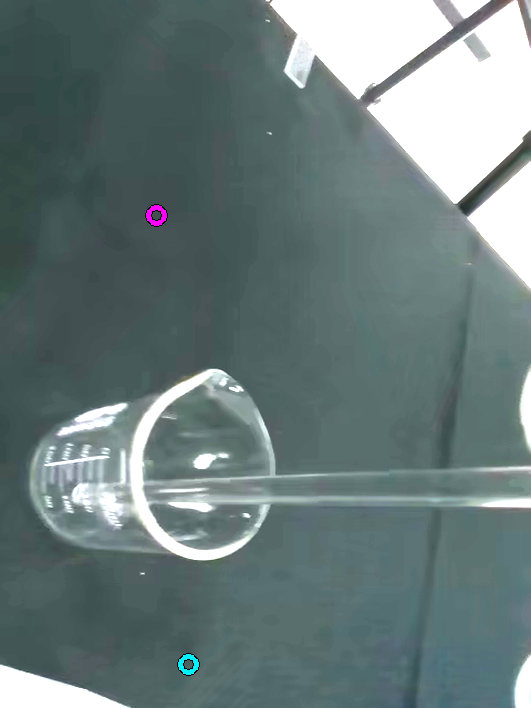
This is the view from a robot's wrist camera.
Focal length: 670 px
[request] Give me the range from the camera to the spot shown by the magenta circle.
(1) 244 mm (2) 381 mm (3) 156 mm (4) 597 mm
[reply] 2
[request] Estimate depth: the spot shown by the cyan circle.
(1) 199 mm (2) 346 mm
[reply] 2
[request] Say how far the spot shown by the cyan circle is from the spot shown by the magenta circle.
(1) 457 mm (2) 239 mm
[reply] 2
